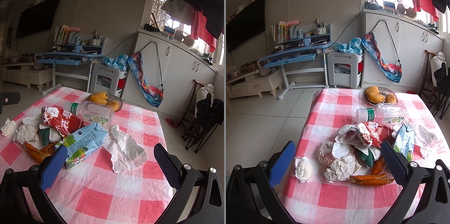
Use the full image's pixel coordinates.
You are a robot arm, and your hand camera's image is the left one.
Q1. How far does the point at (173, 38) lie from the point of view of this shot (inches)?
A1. 34.7

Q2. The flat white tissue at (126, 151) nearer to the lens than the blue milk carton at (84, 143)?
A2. No.

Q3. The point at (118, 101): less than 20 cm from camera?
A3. No.

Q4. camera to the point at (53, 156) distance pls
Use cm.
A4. 7.9

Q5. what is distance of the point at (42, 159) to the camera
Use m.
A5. 0.162

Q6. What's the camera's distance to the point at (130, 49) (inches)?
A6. 46.8

